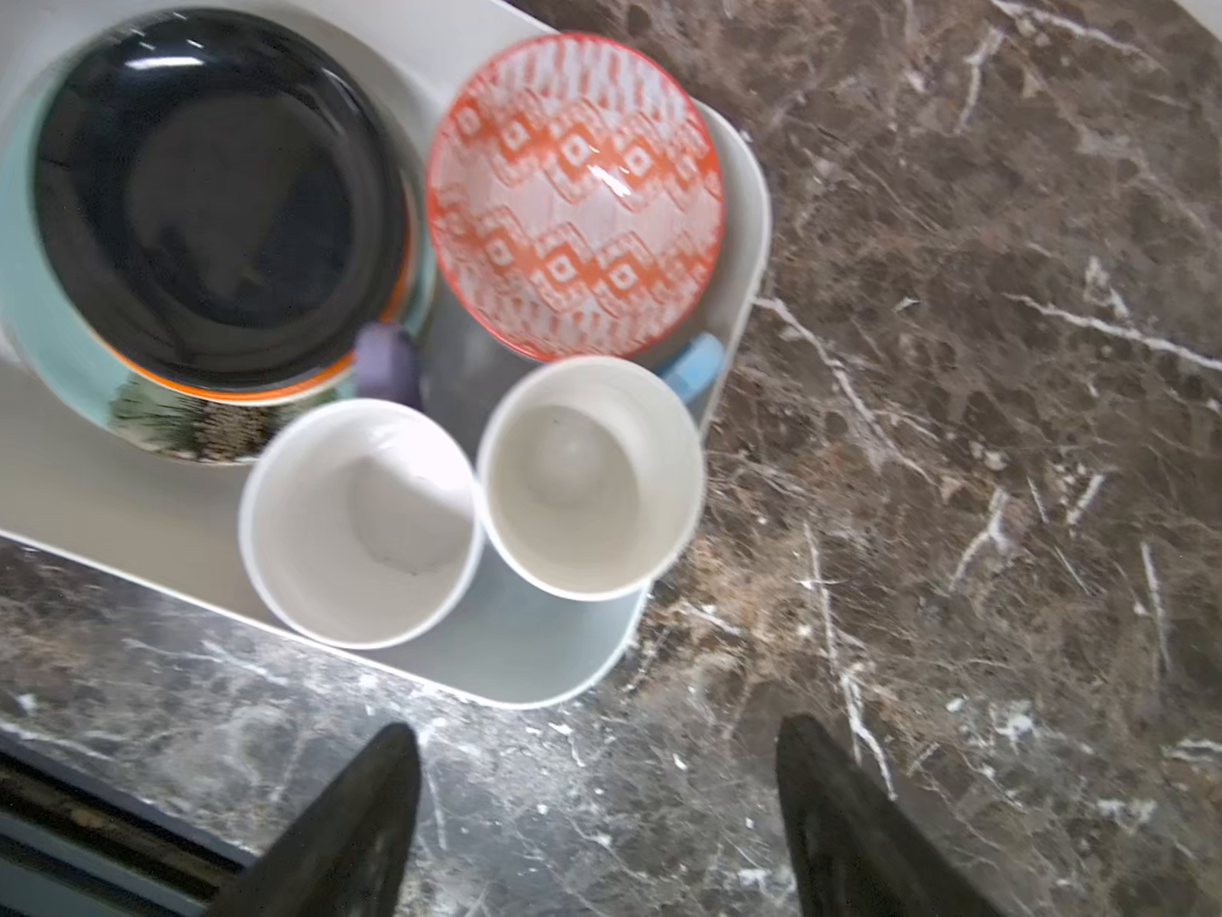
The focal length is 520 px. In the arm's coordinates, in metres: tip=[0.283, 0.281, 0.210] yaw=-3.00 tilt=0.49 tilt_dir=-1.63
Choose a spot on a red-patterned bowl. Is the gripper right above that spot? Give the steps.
Red-patterned bowl: pixel (573, 163)
Where the gripper would land: (568, 605)
Gap right in the picture ≈ 0.006 m
Gap up in the picture ≈ 0.179 m
Picture right, in the arm's axes = (cos(yaw), sin(yaw)) = (cos(-3.00), sin(-3.00)) = (-0.990, -0.141)
Picture up, in the arm's axes = (-sin(yaw), cos(yaw)) = (0.141, -0.990)
Move = gap right × picture right + gap up × picture up = 0.006 × (-0.990, -0.141) + 0.179 × (0.141, -0.990) = (0.019, -0.178) m
New position = tip + move = (0.283, 0.281) + (0.019, -0.178) = (0.302, 0.103) m
Distance to move = √(0.019² + (-0.178)²) = 0.179 m
Lined up (within 0.02 m)? 0.179 ≥ 0.02, so no
